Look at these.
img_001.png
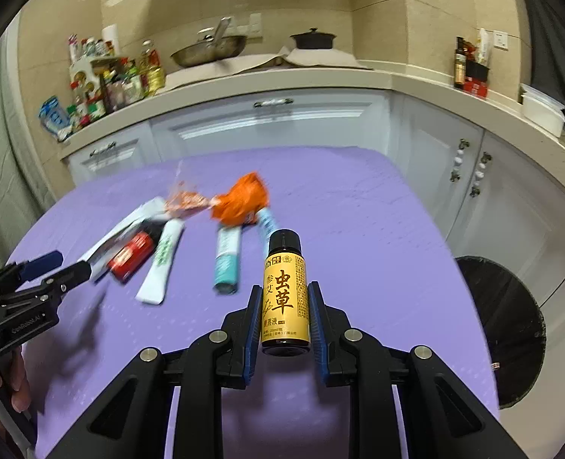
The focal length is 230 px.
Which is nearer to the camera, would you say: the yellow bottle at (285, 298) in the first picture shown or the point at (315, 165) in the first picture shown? the yellow bottle at (285, 298) in the first picture shown
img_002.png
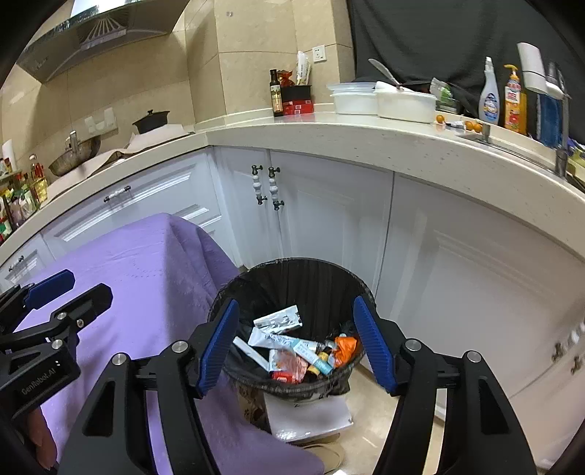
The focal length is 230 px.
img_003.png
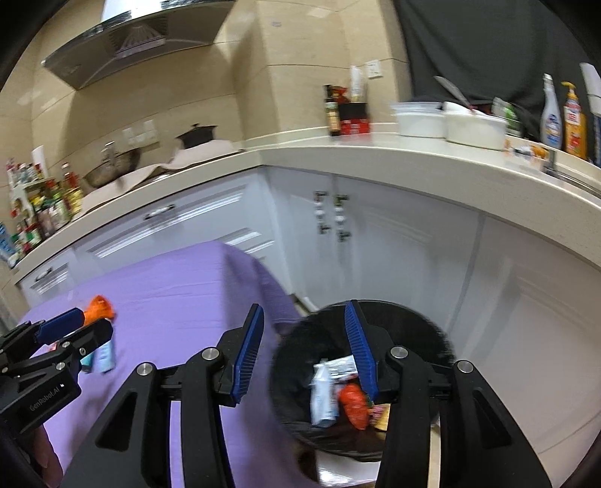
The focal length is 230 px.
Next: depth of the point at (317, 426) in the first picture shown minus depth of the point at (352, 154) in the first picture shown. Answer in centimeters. -24.8 centimeters
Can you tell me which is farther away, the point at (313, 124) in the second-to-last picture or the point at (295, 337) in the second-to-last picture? the point at (295, 337) in the second-to-last picture
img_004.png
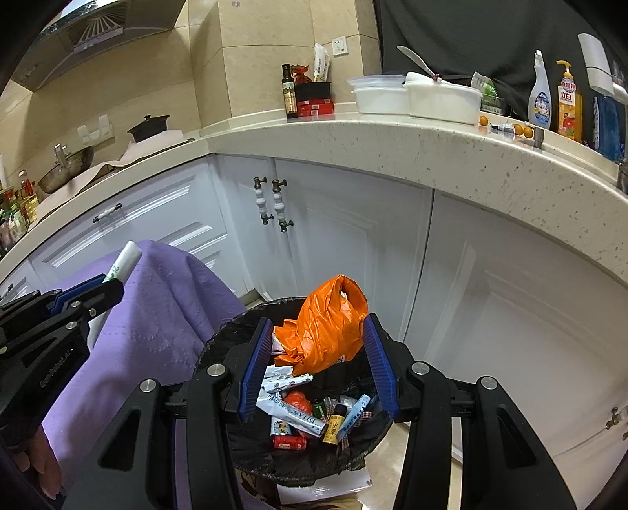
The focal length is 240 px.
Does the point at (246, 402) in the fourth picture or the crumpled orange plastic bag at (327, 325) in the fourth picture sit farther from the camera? the crumpled orange plastic bag at (327, 325) in the fourth picture
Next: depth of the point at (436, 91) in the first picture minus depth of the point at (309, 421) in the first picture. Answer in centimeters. 33.0 centimeters
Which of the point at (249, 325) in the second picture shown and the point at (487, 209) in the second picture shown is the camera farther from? the point at (249, 325) in the second picture shown
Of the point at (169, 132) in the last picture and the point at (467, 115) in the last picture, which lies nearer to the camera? the point at (467, 115) in the last picture
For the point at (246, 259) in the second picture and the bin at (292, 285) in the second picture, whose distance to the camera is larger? the point at (246, 259) in the second picture
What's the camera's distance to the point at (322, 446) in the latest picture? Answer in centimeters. 28.2 centimeters
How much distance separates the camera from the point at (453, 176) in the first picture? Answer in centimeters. 46.0 centimeters
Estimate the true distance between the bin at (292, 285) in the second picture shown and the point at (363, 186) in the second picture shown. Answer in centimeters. 24.3 centimeters
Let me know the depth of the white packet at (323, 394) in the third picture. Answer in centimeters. 33.3 centimeters
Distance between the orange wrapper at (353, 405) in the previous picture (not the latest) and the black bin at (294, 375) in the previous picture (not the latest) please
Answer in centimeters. 12.2 centimeters
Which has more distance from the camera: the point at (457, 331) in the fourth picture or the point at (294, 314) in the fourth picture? the point at (294, 314) in the fourth picture
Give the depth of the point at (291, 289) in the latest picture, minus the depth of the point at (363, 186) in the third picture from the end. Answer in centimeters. 33.4 centimeters
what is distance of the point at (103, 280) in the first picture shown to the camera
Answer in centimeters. 18.3 centimeters
